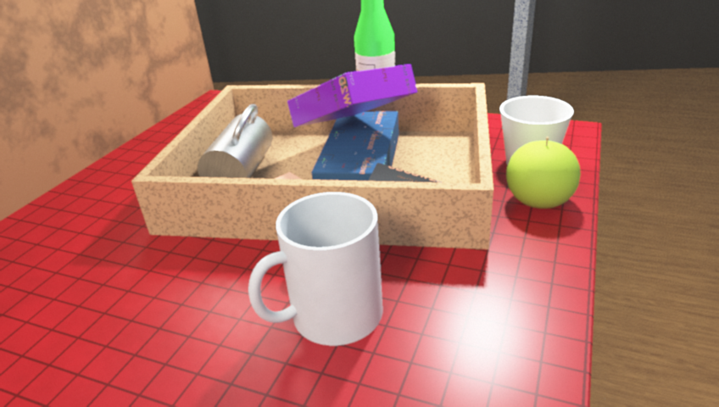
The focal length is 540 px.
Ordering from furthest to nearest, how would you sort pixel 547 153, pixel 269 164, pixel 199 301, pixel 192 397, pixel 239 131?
1. pixel 269 164
2. pixel 239 131
3. pixel 547 153
4. pixel 199 301
5. pixel 192 397

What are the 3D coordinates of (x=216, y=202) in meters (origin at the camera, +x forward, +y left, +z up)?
(0.609, 0.161, 0.001)

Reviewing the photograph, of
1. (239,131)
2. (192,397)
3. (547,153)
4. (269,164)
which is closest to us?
(192,397)

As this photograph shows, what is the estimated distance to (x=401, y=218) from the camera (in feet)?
1.903

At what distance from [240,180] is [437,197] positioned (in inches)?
8.56

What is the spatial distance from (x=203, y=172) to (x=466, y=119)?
1.284 feet

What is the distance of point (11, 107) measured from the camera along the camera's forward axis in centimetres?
69.5

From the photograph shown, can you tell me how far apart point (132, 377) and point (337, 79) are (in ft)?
1.260

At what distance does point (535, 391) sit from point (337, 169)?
34.8cm

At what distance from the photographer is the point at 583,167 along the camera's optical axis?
715 mm

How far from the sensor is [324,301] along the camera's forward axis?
45.5cm

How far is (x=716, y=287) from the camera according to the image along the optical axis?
1.627 m

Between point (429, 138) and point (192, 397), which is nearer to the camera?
point (192, 397)

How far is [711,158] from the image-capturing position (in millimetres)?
2266

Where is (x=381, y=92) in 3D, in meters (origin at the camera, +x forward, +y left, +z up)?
(0.655, -0.027, 0.135)

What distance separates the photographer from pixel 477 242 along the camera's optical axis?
1.907 ft

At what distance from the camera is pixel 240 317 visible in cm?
52.1

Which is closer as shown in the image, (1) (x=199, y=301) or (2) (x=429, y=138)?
(1) (x=199, y=301)

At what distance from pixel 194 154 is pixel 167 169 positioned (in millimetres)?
73

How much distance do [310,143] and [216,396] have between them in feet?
1.503

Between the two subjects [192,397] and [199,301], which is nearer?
[192,397]

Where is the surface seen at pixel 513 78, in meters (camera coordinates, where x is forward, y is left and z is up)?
(2.358, -0.673, 0.547)

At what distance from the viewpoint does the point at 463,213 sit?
56.4 centimetres
